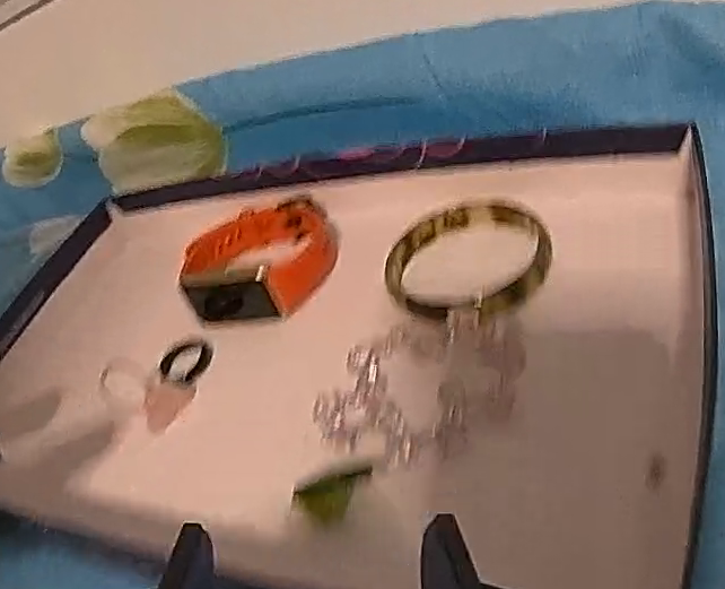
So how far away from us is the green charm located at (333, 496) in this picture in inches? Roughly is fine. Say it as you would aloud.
Eight inches.
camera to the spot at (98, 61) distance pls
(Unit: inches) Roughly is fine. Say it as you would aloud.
Seventeen inches.
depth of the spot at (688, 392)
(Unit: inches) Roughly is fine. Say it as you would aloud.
Seven inches.
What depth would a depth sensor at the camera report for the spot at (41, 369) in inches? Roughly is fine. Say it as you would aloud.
Twelve inches.
